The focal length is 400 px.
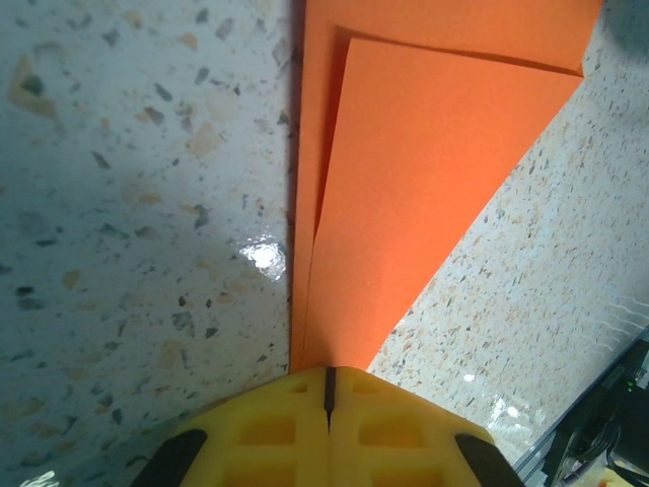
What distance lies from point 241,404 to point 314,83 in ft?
0.18

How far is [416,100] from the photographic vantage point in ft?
0.25

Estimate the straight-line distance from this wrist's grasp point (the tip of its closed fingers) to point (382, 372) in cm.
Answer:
2.3

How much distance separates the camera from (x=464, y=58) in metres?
0.08

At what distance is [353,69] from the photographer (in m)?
0.07

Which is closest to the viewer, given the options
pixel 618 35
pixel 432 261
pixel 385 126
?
pixel 385 126

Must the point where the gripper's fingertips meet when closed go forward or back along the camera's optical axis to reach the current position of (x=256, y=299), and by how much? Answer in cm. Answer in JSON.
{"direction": "back", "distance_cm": 2.0}

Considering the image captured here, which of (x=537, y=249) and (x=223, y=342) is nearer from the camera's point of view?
(x=223, y=342)

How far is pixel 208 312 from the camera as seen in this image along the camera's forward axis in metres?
0.07

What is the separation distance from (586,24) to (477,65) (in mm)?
50

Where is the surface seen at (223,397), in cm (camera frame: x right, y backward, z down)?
(-2.0, -7.6, 3.0)

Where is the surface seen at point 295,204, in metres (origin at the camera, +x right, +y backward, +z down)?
(-0.005, -0.071, -0.007)

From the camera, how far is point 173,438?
60mm

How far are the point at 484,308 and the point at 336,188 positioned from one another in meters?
0.09

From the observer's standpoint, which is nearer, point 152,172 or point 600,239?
point 152,172

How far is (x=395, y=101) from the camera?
0.242 ft

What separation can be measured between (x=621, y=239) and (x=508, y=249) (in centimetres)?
14.3

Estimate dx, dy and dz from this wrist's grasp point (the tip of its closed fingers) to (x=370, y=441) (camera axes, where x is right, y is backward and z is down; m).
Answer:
(0.007, 0.025, 0.000)

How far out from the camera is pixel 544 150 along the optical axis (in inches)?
4.96

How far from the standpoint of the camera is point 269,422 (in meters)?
0.07

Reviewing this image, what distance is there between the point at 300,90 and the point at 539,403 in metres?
0.25

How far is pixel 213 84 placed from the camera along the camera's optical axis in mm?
55

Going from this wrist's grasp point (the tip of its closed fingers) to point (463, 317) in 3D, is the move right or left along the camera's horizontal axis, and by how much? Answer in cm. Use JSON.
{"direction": "right", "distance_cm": 4.5}

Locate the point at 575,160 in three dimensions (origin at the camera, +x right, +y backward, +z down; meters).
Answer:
(0.093, -0.145, -0.030)

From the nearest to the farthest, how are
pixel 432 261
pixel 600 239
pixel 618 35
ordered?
pixel 432 261 → pixel 618 35 → pixel 600 239
